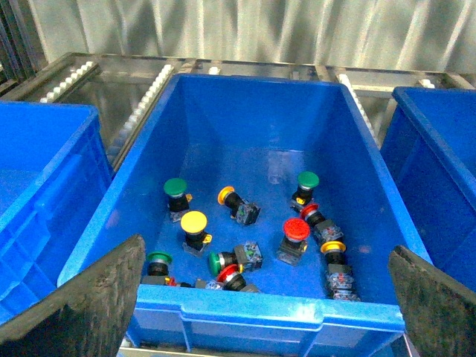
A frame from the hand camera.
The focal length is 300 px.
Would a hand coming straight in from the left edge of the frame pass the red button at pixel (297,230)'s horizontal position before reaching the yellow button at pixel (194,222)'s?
no

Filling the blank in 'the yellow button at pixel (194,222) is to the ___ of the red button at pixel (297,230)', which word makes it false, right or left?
right

